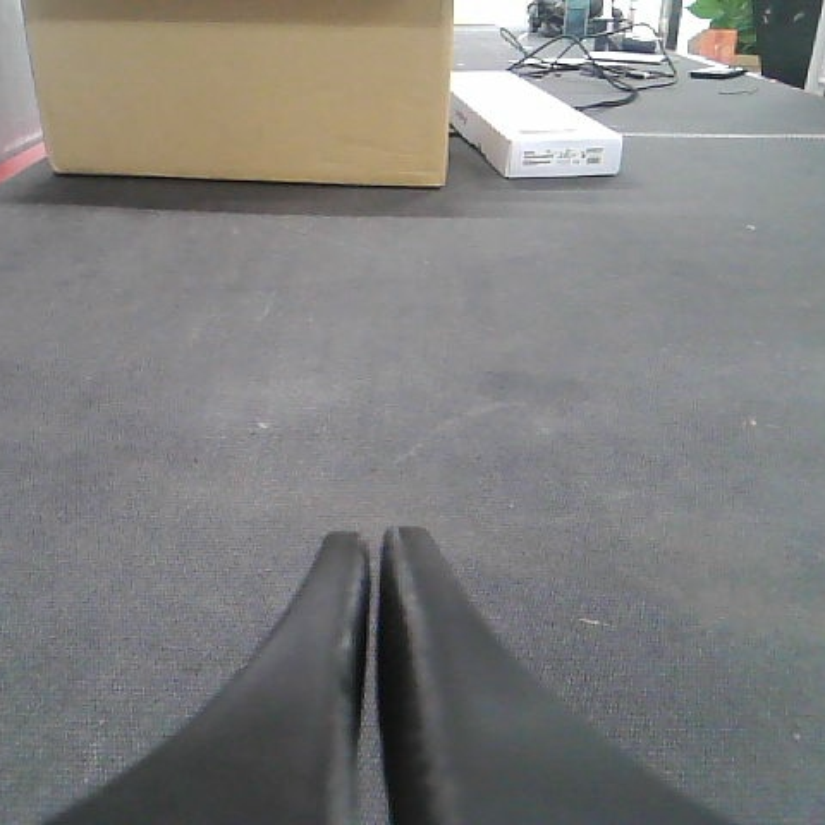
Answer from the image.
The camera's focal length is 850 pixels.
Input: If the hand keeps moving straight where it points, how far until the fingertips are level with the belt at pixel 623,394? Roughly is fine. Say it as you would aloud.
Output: thirty-eight centimetres
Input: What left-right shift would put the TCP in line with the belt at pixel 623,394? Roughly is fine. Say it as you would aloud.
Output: fifteen centimetres to the right
